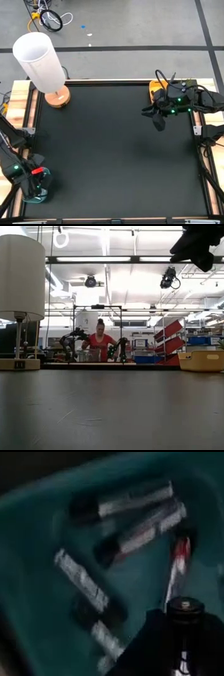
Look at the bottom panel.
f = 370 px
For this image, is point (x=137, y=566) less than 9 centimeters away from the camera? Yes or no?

No.

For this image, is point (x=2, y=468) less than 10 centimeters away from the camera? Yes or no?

No.

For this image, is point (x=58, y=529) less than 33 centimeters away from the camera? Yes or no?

Yes.

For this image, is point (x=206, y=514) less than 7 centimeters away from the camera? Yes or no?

No.

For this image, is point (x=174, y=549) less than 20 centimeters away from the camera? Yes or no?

Yes.

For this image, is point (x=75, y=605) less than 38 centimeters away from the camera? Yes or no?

Yes.

